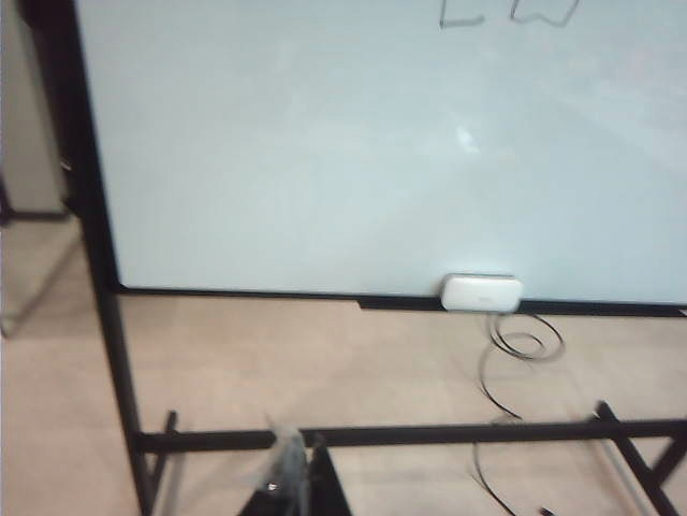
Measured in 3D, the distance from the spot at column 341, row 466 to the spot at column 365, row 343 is 49.1 cm.
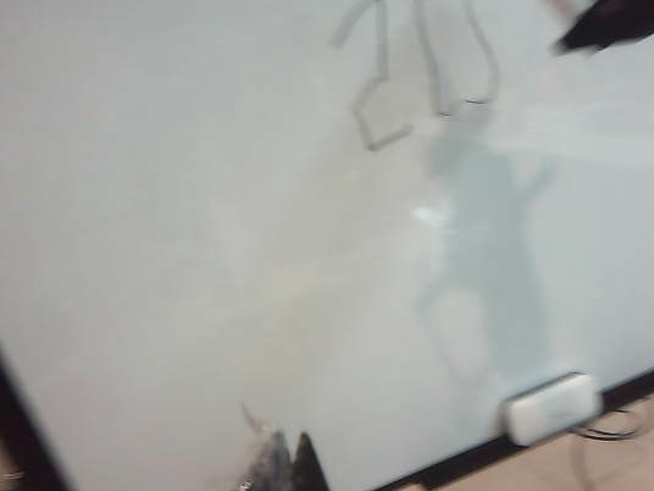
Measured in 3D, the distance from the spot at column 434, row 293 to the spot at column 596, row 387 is 27.3 cm.
